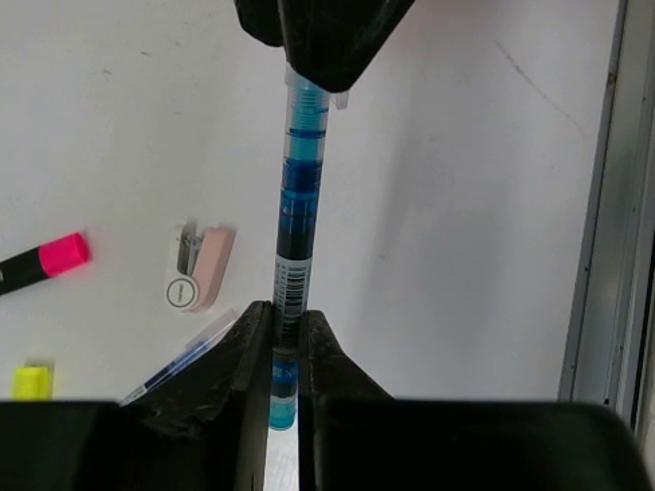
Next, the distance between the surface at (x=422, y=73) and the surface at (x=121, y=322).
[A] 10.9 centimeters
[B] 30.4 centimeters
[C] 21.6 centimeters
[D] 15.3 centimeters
B
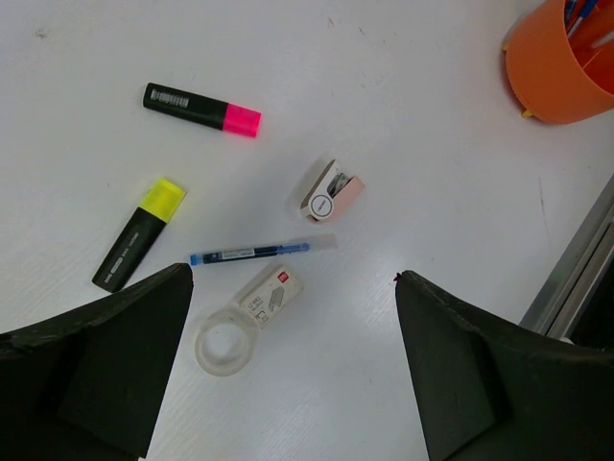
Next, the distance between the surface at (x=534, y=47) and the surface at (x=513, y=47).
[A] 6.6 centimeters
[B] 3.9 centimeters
B
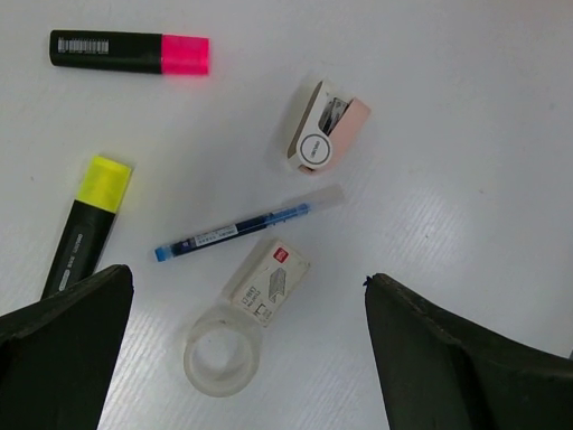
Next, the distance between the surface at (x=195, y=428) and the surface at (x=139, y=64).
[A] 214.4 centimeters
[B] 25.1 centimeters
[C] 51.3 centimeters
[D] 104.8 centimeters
B
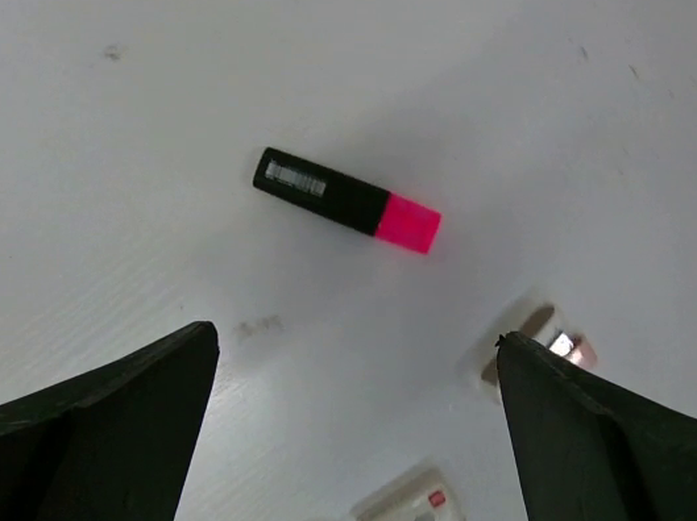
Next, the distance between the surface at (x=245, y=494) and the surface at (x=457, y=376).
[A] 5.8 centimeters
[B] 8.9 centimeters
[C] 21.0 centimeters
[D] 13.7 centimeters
D
